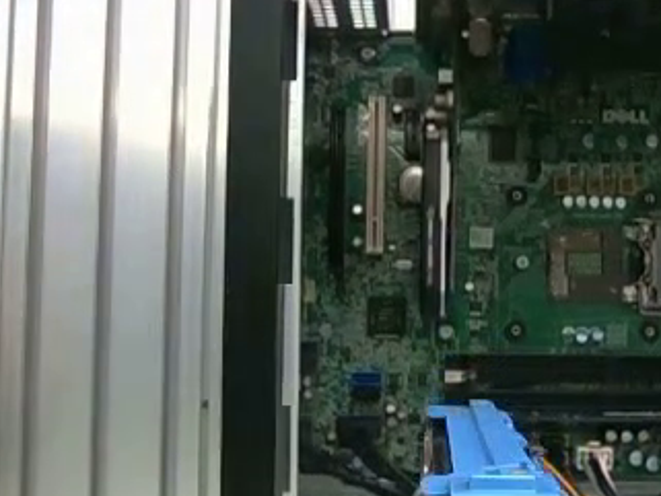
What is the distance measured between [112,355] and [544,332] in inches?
9.66

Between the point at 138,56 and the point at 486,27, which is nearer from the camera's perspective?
the point at 486,27

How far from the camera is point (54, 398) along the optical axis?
0.48 meters

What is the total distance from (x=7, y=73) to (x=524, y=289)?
1.067 feet

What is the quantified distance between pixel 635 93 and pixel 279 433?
286 millimetres

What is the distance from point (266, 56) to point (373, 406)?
212mm

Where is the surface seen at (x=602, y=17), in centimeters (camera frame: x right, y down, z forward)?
(11.4, -9.7, 33.5)

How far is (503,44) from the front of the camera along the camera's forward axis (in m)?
0.44

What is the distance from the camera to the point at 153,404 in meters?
0.48

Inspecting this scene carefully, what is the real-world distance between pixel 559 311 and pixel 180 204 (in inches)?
8.83

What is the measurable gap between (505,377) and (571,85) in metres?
0.17

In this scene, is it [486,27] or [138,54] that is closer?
[486,27]

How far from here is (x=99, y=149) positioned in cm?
49.6

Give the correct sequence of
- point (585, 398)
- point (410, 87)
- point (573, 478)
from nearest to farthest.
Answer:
1. point (573, 478)
2. point (585, 398)
3. point (410, 87)

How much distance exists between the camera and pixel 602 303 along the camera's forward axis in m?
0.44

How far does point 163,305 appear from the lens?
482 mm

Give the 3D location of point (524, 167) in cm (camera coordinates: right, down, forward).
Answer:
(10.8, -4.5, 44.9)

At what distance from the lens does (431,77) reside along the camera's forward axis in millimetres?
459

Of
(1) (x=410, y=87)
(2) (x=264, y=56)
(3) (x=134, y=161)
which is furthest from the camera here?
(3) (x=134, y=161)

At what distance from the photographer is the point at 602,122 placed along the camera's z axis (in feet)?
1.47

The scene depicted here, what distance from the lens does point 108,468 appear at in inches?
18.78

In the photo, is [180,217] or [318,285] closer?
[318,285]

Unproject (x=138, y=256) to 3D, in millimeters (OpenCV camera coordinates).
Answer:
(-108, 5, 487)
